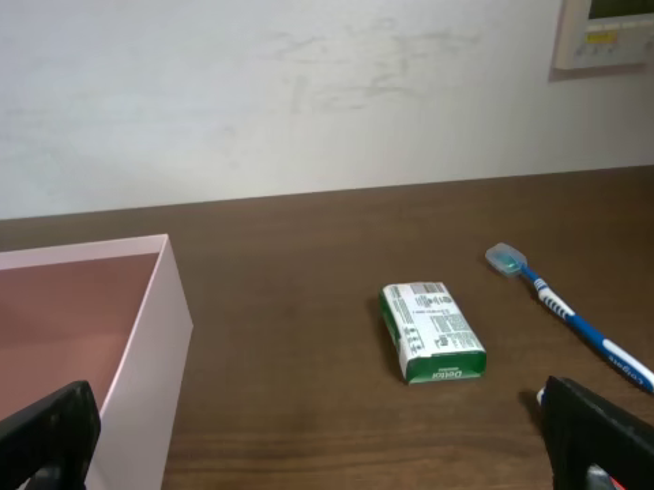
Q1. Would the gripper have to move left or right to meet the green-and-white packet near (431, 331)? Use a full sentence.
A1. The side of the gripper that the green-and-white packet near (431, 331) is on is the right.

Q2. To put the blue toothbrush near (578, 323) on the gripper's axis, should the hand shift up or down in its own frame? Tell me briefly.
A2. It's down.

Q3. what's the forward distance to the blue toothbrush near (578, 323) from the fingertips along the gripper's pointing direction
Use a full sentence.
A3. Only counting the approach direction, the blue toothbrush near (578, 323) is forward of the fingertip plane by 213 millimeters.

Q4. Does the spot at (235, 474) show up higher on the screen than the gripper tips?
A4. No.

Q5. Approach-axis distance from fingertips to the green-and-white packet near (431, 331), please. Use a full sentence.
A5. Along the gripper's pointing direction, the green-and-white packet near (431, 331) lies ahead of the fingertips by 193 millimeters.

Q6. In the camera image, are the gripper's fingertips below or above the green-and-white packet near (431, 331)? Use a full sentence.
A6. The gripper's fingertips appear below the green-and-white packet near (431, 331) in the camera image.

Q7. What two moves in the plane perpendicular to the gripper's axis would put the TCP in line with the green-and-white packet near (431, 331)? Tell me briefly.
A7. Shift 88 millimeters right and 119 millimeters down.

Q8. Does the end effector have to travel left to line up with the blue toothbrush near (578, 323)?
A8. no

